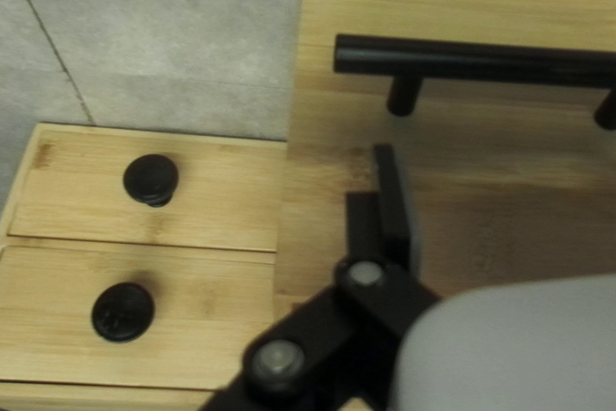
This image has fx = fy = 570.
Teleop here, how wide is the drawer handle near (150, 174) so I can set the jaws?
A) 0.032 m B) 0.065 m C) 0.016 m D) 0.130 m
A)
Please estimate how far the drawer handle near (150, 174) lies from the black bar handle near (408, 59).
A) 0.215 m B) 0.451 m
A)
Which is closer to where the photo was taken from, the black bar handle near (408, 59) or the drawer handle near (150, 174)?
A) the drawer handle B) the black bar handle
B)
